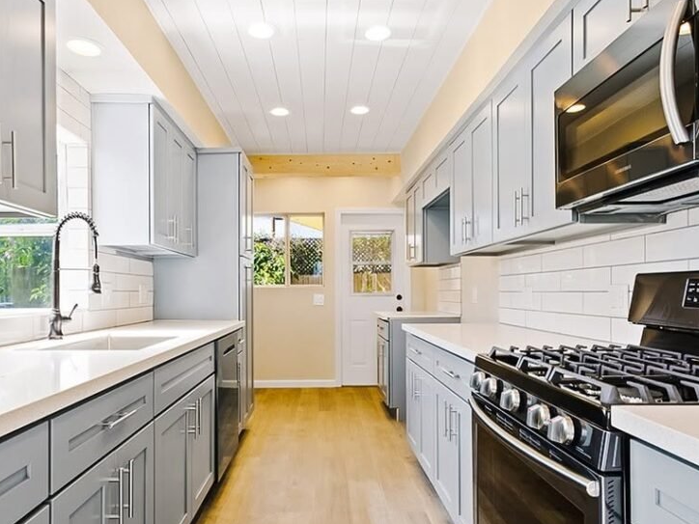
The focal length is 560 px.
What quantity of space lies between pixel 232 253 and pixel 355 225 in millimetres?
2776

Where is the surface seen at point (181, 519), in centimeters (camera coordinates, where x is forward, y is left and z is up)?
(227, 70, -107)

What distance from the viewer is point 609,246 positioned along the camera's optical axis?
234 cm

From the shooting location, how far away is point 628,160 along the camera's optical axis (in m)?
1.50

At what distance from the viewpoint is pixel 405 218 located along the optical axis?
6582mm

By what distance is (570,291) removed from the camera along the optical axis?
265cm

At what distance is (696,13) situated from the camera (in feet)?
4.13

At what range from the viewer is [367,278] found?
659 cm

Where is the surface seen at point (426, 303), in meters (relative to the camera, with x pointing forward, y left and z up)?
(6.31, -0.84, -0.46)

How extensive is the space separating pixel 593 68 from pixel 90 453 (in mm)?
1748

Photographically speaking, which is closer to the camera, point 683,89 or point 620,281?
point 683,89

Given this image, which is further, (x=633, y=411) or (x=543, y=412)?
(x=543, y=412)

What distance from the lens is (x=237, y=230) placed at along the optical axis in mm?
4045

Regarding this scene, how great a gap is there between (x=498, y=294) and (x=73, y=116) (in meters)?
2.72

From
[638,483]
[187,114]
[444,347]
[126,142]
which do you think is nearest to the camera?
[638,483]

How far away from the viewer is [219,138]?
482cm

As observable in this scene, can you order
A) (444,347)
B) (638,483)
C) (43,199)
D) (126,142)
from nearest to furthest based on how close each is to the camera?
1. (638,483)
2. (43,199)
3. (444,347)
4. (126,142)

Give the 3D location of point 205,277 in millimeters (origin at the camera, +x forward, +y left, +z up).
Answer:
(3975, 1037, -112)

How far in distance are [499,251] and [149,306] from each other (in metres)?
2.35

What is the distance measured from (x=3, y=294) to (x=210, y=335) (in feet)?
3.14

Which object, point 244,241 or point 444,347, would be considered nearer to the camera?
point 444,347

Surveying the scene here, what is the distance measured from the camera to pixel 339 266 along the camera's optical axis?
6.46m

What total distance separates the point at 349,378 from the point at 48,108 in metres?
5.12
